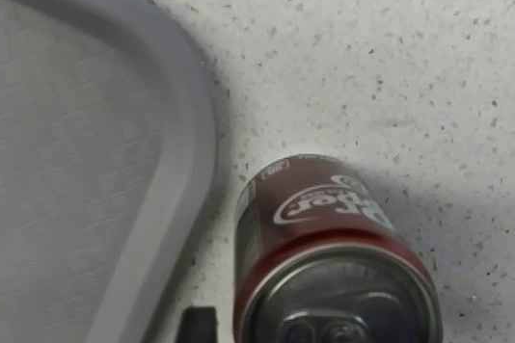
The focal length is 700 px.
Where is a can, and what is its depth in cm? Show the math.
Position in the image: (338, 329)
Opposite edges: (234, 290), (435, 290)
Span in pixels = 435 - 234 = 201 px
Real span: about 5.3 cm
Distance = focal length * real span / span in pixels = 700 * 5.3 / 201 = 18.5 cm
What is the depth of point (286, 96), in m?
0.266
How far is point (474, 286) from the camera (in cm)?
29.6
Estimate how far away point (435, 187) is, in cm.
28.1
